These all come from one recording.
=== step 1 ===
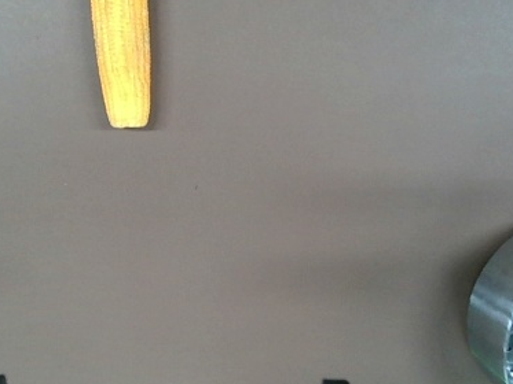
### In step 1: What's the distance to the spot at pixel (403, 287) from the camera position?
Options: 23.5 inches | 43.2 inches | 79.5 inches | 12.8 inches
23.5 inches

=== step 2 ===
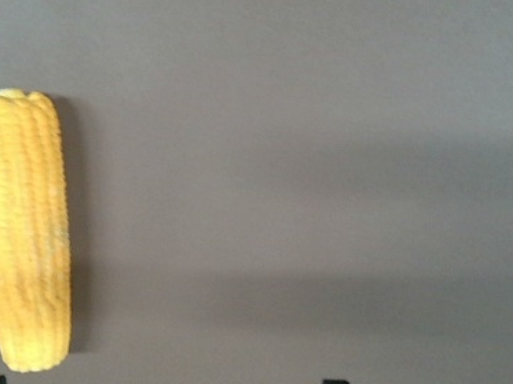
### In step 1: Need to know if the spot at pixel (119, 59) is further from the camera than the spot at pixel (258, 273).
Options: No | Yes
No

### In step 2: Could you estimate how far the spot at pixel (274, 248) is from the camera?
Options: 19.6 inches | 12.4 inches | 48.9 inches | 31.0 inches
12.4 inches

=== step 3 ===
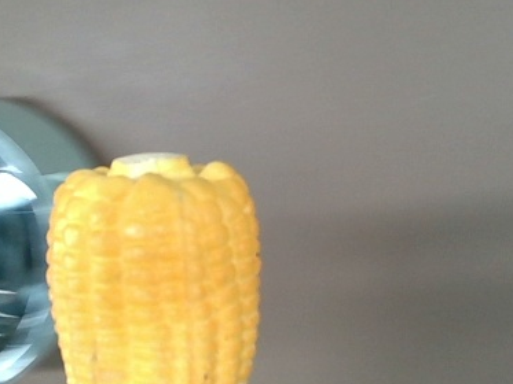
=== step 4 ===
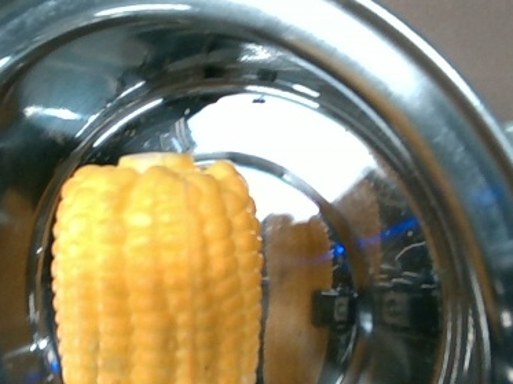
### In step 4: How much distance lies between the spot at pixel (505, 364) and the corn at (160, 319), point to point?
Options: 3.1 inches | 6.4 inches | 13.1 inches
3.1 inches

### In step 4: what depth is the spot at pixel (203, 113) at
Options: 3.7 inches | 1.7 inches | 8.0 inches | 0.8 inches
8.0 inches

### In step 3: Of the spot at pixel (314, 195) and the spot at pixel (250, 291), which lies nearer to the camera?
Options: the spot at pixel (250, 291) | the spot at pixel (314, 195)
the spot at pixel (250, 291)

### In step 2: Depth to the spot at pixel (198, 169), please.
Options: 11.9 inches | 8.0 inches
11.9 inches

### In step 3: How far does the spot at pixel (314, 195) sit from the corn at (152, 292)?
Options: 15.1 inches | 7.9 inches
15.1 inches

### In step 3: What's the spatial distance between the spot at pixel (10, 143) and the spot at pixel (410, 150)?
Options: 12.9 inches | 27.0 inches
12.9 inches

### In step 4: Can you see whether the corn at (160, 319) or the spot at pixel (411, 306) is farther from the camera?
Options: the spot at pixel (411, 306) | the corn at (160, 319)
the spot at pixel (411, 306)

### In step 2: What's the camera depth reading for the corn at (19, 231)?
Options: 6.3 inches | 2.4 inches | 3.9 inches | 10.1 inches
10.1 inches

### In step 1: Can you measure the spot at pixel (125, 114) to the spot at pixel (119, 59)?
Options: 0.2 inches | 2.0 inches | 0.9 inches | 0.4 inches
2.0 inches

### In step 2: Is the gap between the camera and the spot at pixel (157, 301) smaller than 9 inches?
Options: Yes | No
No

